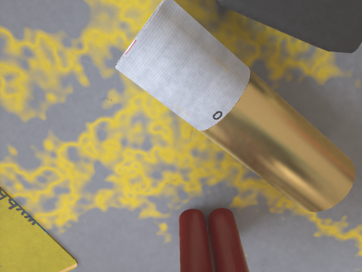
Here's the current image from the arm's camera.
Question: Determine whether pixel 175,19 is positioned at a distance of less than 90 mm from the camera. Reply YES or NO.
Answer: YES

Question: in the picture how much farther away pixel 271,237 is than pixel 126,101
Report lengths in mm. A rough figure will do. Just the number.
Answer: 26

Question: Tell me how far it is between the battery at pixel 235,109 and pixel 126,101. Report lengths in mm. A rough figure will do. Just the number.
Answer: 36

Question: For the log: distance between pixel 254,186 and pixel 175,19? Report lengths in mm. A rough figure will do. Just the number.
Answer: 65

Question: Compare the depth of the battery at pixel 235,109 and pixel 254,186; which is closer to the camera?
Answer: battery at pixel 235,109

